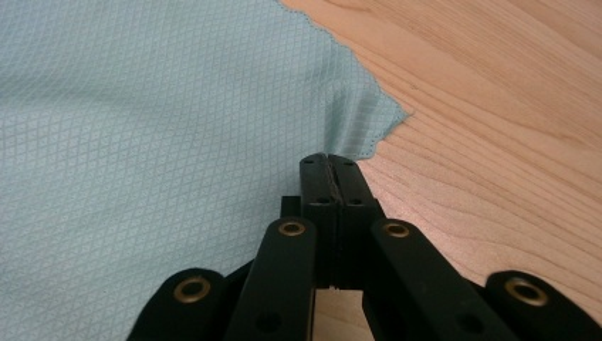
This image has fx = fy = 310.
closer: the cloth at <142, 107> or pixel <547, 316> ... pixel <547, 316>
distance camera to pixel <364, 273> (millimeters) ... 78
distance from camera to pixel <53, 191> (millimeters) ... 100
Euclidean the cloth at <142, 107>–pixel <364, 273> (millimeters) ... 96
distant one of pixel <535, 105>, pixel <75, 27> ... pixel <535, 105>
